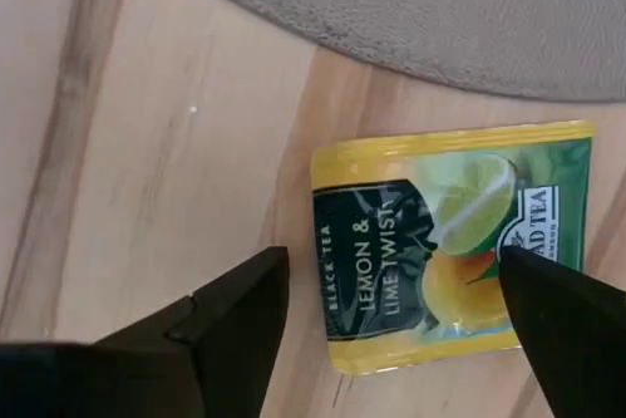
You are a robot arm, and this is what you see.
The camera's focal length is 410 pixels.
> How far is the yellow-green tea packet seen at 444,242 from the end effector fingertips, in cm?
1.5 cm
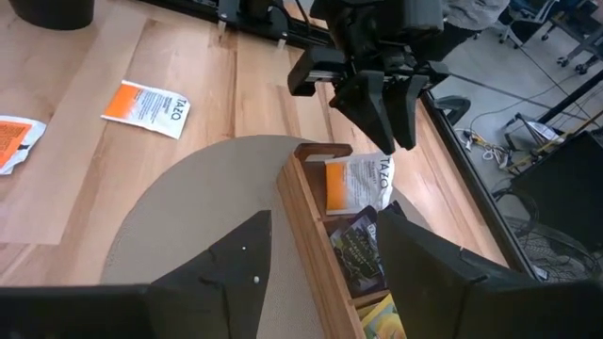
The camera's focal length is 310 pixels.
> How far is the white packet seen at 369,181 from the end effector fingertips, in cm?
21.0 cm
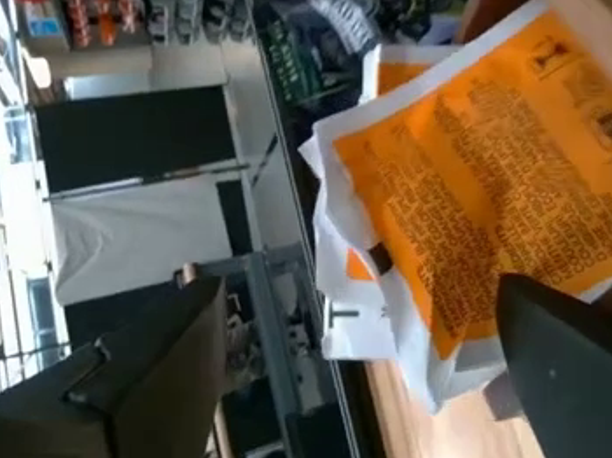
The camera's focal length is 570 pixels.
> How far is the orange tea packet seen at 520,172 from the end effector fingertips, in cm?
4.1 cm
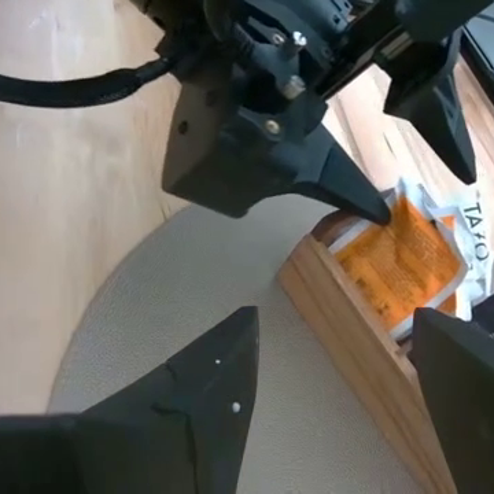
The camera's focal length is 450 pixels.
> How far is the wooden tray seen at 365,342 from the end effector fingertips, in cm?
14.7 cm
